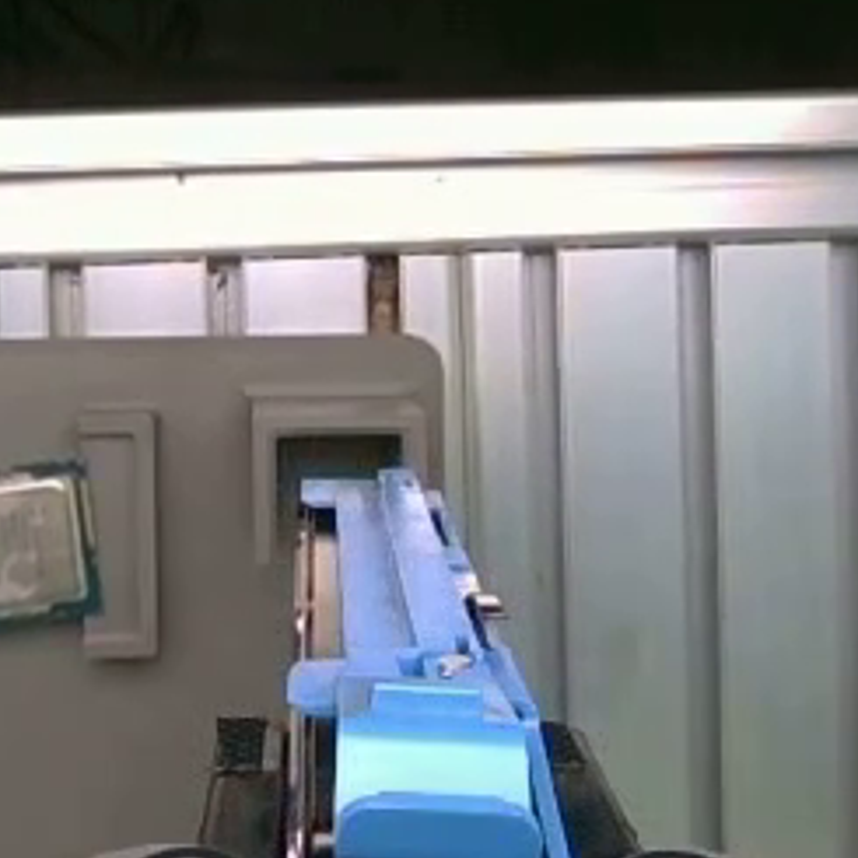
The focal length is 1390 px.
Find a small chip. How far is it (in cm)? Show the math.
Position in the image: (15, 527)
Endpoints: (6, 469), (26, 622)
Size in the image = √((26 − 6)² + (622 − 469)²) = 154 px
Actual size ≈ 3.7 cm
Depth = focal length × actual size / size in the image = 1390 × 3.7 / 154 = 33.4 cm
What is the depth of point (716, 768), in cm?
35.8
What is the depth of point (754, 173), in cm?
35.6
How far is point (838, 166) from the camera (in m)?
0.36
